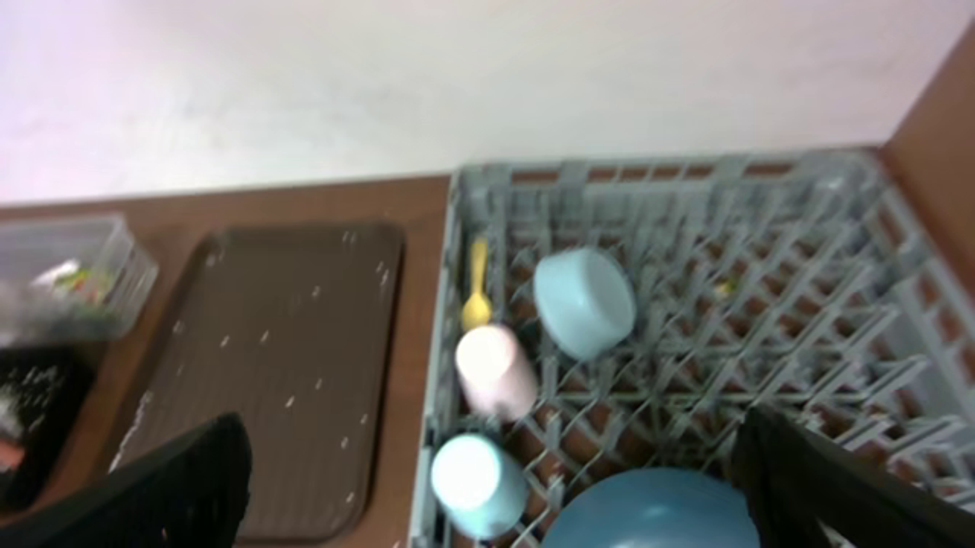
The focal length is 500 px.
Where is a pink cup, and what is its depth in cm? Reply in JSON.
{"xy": [498, 382], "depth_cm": 44.4}
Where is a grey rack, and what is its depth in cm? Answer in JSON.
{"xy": [808, 317], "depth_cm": 53.6}
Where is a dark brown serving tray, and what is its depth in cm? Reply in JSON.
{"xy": [271, 341], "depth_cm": 59.8}
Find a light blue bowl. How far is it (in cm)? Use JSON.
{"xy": [655, 507], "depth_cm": 35.8}
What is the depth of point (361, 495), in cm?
47.9
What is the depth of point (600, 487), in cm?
37.3
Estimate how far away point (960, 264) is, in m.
0.57
